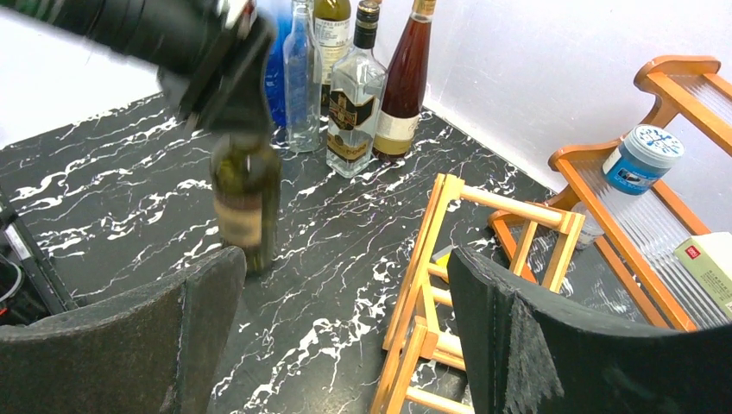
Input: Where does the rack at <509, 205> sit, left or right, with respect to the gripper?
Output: Right
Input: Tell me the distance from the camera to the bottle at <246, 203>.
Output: ~15.0 inches
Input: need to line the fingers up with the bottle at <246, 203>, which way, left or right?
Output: Left
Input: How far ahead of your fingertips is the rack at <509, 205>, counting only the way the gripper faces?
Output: ~5.6 inches
